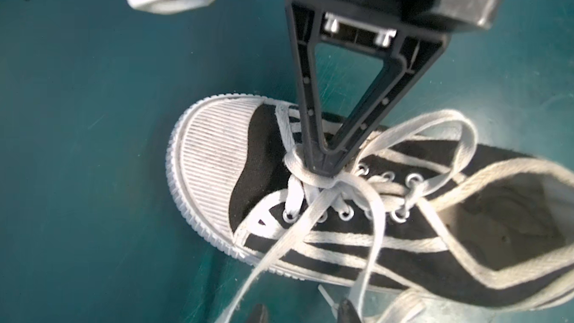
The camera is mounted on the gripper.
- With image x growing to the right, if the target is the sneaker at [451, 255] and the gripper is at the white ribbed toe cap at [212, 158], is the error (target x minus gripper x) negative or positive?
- positive
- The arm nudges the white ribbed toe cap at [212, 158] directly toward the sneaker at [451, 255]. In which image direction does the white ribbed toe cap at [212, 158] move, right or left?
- right
